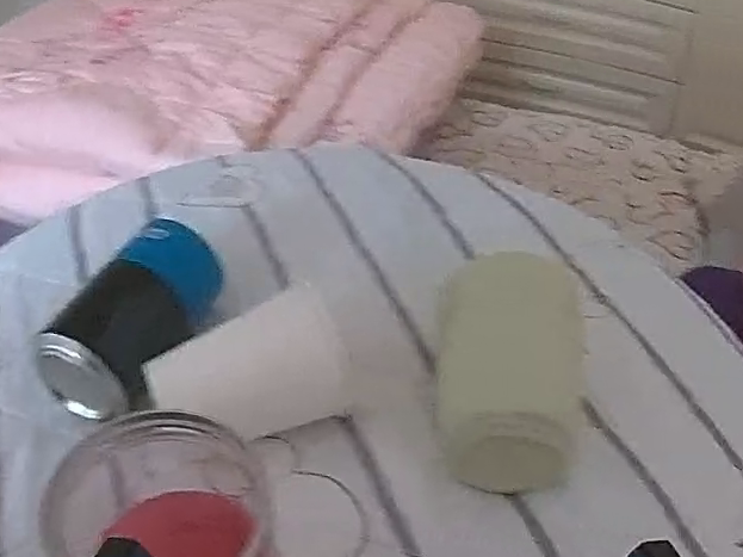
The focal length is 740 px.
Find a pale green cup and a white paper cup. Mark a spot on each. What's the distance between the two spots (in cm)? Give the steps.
Pale green cup: pixel (507, 373), depth ≈ 32.9 cm
White paper cup: pixel (251, 367), depth ≈ 34.0 cm
Gap across the image ≈ 11.8 cm
Depth gap = 34.0 − 32.9 = 1.1 cm
Straight-line distance = √(gap across the image² + depth gap²) = √(11.8² + 1.1²) = 11.9 cm
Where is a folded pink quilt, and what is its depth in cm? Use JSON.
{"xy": [161, 81], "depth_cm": 106.9}
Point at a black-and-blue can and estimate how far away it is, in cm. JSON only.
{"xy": [137, 314], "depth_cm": 36.5}
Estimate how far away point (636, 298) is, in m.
0.460
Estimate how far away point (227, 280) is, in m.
0.461
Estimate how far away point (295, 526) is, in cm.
33.3
